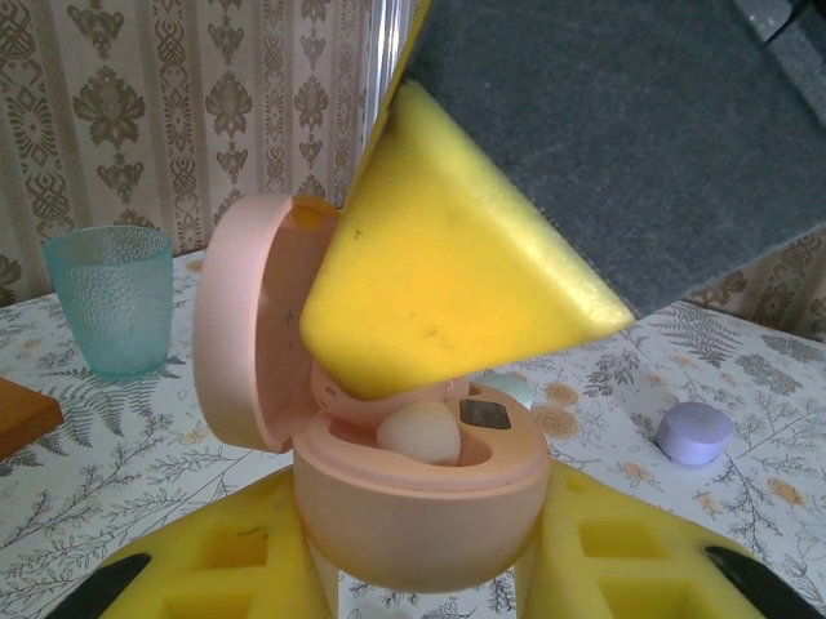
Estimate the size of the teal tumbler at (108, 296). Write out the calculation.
Real size ≈ 11.1 cm
Edges: (108, 227), (108, 377)
Size in pixels = 377 - 227 = 150 px
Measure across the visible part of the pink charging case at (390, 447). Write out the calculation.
Real size ≈ 5.5 cm
Edges: (206, 255), (505, 567)
Size in pixels = √((505 - 206)² + (567 - 255)²) = 432 px
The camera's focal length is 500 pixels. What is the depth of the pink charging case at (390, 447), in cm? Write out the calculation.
Depth = focal length × real size / size in pixels = 500 × 5.5 / 432 = 6.4 cm
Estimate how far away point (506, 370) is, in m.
0.442
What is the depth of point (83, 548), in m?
0.250
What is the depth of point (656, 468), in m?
0.352
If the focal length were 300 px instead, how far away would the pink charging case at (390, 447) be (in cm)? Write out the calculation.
Depth = focal length × real size / size in pixels = 300 × 5.5 / 432 = 3.8 cm
